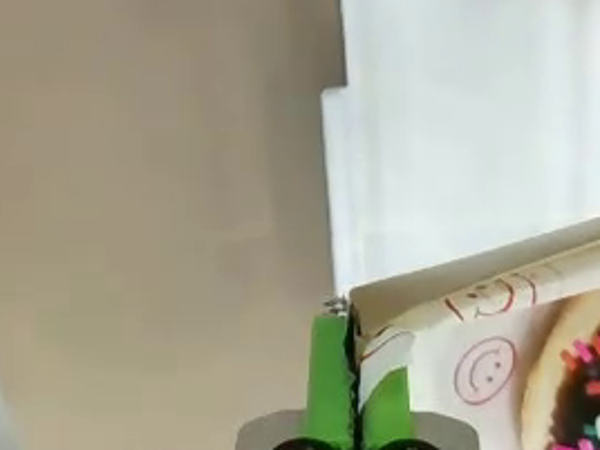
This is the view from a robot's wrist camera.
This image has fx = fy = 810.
Input: camera to point 157,36 distance pls
In centimetres, please.
Output: About 44.3 centimetres from the camera.
Input: If I'm looking through this camera, how far away is the cardboard tray @ 500,305 (centimetres)?
Output: 14.8 centimetres, roughly.
Input: Report the depth value at point 314,305. In centimetres, please.
Output: It's 53.1 centimetres away.
Input: Depth of point 428,144 from the viewer (centimetres)?
Output: 47.5 centimetres from the camera.
Input: How far from point 428,144 is the cardboard tray @ 500,305 (centimetres)?
Output: roughly 33.6 centimetres
Input: So how far away from us is point 330,88 in this picture (centimetres)?
Output: About 46.4 centimetres from the camera.
Input: Please report the distance between the lens and point 213,386. In centimetres, please.
Output: I'd estimate 55.5 centimetres.
Input: How far is point 289,276 from where the picture was taken (centimetres)?
Output: Around 52.0 centimetres.
